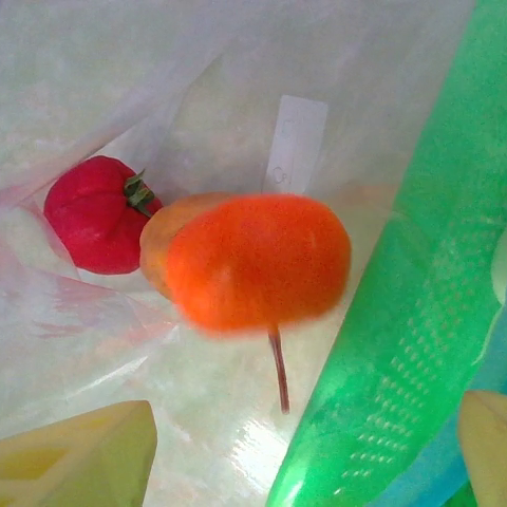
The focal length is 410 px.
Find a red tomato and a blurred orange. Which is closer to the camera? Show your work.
Red tomato: pixel (99, 217), depth ≈ 24.2 cm
Blurred orange: pixel (258, 259), depth ≈ 12.8 cm
Comparison: 12.8 < 24.2
Closer to the camera: blurred orange
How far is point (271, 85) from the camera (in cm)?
27.0
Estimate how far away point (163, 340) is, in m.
0.28
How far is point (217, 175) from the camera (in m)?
0.28
